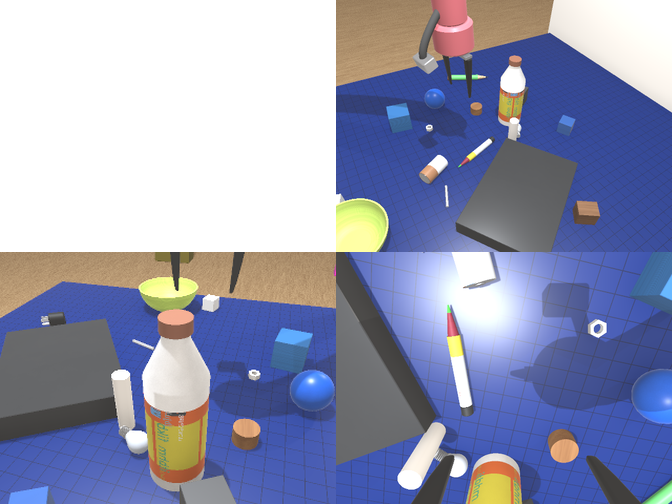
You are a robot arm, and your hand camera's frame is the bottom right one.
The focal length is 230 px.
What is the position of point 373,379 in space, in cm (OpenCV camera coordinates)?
(-12.8, 0.1, 22.4)

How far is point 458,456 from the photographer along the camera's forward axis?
28.3 cm

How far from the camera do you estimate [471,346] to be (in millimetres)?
251

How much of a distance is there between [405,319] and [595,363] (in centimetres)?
21.2

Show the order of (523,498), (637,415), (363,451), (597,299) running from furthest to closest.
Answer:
(523,498)
(637,415)
(363,451)
(597,299)

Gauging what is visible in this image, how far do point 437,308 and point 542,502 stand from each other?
0.952ft

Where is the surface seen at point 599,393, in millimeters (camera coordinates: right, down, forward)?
(112, 17, 266)

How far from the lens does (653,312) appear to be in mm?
235

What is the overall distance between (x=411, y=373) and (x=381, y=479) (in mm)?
166

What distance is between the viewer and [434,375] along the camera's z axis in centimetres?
26.3

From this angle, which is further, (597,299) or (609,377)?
(609,377)

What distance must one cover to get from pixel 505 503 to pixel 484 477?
4.1 cm

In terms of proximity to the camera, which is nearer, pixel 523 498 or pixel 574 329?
pixel 574 329

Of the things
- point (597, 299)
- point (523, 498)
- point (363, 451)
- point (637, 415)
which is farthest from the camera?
point (523, 498)

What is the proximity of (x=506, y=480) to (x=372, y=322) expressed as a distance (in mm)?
217

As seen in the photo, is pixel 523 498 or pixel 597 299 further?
pixel 523 498

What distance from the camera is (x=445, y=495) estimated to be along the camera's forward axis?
0.321 meters

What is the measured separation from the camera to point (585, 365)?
0.837ft

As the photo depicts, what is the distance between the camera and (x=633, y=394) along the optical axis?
0.239 metres

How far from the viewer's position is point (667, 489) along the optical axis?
297 mm

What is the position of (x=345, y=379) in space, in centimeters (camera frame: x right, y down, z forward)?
(-15.5, 0.1, 22.5)

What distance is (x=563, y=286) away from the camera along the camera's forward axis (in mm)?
229

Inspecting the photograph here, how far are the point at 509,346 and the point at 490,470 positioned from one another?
0.146m
